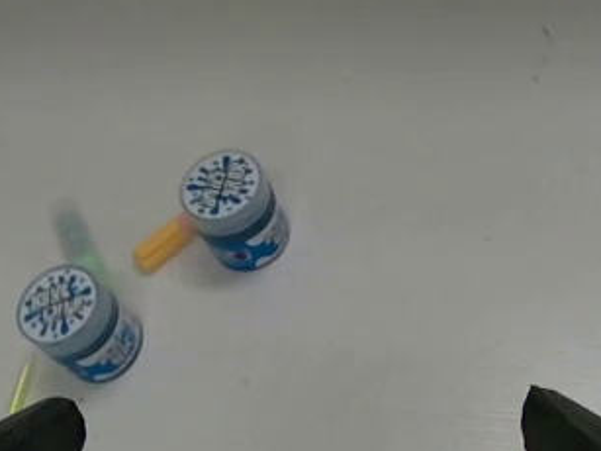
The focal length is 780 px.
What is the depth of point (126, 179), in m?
0.672
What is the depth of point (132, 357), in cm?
57.8
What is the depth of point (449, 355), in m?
0.527
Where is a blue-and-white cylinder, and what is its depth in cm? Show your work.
Position in the image: (73, 318)
Edge pixels: (34, 283), (127, 367)
Size in the image = √((127 − 34)² + (367 − 283)²) = 125 px
Real size ≈ 8.9 cm
Distance = focal length × real size ÷ size in the image = 780 × 8.9 ÷ 125 = 55.5 cm
